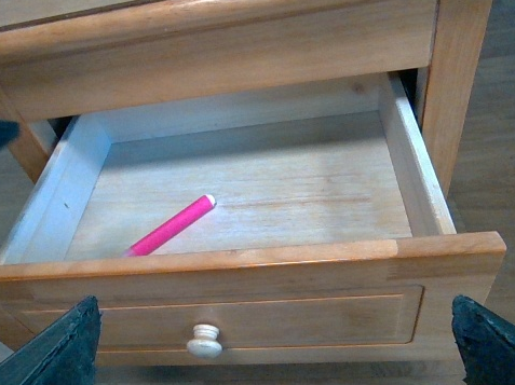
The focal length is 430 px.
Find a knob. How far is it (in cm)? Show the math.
Position in the image: (204, 346)
Edge pixels: (204, 325), (204, 358)
Size in the image = 358 − 325 = 33 px
Physical size ≈ 2.3 cm
Depth = focal length × physical size / size in the image = 430 × 2.3 / 33 = 30.0 cm
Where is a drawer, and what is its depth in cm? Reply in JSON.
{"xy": [329, 255], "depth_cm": 24.4}
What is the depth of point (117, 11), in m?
0.324
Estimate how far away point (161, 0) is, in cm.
32.1
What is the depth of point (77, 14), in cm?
33.4
